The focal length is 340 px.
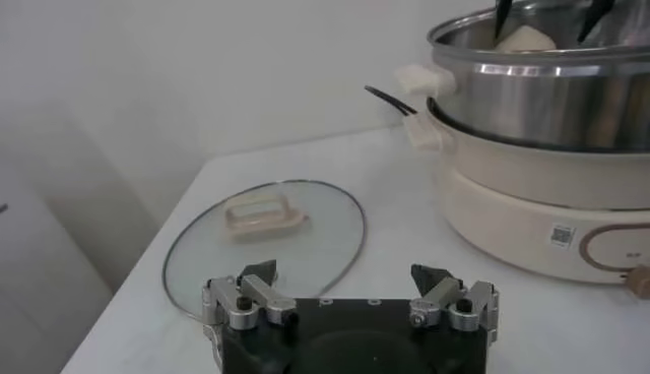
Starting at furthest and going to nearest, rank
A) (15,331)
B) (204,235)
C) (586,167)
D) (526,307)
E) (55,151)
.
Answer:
(55,151), (15,331), (204,235), (526,307), (586,167)

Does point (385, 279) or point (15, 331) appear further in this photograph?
point (15, 331)

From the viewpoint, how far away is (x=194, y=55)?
63.2 cm

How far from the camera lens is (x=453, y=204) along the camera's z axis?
1.207ft

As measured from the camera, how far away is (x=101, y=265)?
93.7cm

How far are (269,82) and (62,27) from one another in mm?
388

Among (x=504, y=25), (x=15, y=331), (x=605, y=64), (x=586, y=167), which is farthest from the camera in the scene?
(x=15, y=331)

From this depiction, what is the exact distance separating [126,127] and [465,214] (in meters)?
0.697

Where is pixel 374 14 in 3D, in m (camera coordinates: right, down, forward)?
(0.084, -0.308, 0.590)

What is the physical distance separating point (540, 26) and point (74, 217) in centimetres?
104.8

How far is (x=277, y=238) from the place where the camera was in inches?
17.77

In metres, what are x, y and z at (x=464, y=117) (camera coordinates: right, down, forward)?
(0.122, -0.063, 0.295)

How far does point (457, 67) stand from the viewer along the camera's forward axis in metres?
0.279

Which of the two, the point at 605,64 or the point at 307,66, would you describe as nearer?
the point at 605,64

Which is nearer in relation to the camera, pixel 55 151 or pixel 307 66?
pixel 307 66

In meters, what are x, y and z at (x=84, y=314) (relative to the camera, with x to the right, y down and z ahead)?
(-0.533, 0.277, 0.728)

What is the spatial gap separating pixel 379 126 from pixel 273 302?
59.5cm

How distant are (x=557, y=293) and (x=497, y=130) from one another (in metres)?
0.169

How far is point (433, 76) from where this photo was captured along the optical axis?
0.298 m

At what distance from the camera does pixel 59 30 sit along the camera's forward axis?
24.09 inches

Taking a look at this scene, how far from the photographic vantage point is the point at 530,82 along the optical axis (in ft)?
0.768

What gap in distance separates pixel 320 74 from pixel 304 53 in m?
0.050

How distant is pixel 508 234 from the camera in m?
0.314
